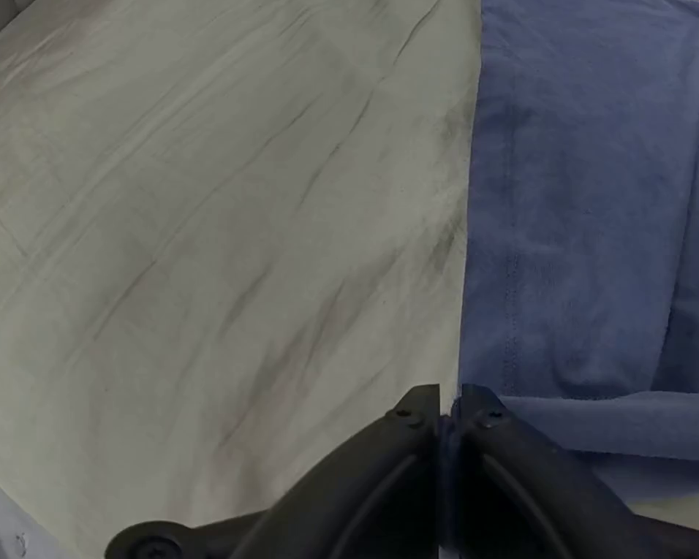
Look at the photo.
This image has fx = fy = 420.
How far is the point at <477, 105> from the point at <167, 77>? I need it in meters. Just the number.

0.195

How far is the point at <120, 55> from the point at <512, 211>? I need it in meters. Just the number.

0.297

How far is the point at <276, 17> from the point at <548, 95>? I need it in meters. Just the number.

0.195

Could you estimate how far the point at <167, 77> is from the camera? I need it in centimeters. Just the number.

23.5

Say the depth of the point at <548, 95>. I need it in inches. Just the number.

7.6

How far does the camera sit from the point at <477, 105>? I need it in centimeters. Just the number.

19.4

